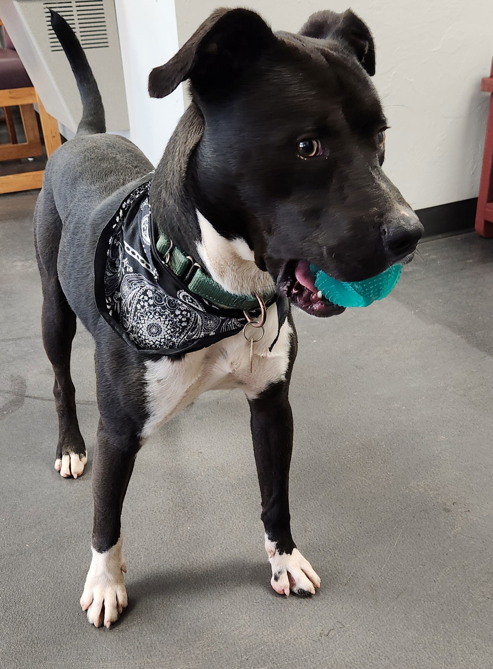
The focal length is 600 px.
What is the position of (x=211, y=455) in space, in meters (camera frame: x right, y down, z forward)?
(-0.10, 0.36, 1.79)

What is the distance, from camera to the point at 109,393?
3.82 feet

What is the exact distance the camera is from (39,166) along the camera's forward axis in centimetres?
455

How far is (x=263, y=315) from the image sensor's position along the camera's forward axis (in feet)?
3.65

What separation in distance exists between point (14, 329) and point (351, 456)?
1.53m

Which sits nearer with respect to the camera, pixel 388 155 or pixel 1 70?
pixel 388 155

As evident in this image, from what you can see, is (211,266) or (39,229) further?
(39,229)

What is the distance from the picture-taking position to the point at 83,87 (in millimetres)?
1791

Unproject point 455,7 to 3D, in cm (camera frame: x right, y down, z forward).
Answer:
(98, -153, 280)

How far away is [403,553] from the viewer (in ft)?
4.77

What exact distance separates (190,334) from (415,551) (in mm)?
819

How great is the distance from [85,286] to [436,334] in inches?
59.2

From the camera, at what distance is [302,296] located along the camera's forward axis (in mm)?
959

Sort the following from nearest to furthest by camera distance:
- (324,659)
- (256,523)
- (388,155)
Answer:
(324,659) < (256,523) < (388,155)

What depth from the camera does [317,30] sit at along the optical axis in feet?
3.64

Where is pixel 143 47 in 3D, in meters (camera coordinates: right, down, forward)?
(-0.46, -1.30, 2.71)

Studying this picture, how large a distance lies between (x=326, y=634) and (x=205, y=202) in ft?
3.05

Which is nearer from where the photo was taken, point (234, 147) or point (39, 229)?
point (234, 147)

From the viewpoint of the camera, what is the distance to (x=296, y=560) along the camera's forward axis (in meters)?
1.38

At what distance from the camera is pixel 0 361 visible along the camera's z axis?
2287mm

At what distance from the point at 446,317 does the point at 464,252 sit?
72 cm

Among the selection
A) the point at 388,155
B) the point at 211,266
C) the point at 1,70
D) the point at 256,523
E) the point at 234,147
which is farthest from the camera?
the point at 1,70

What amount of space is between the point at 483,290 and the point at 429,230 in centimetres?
70
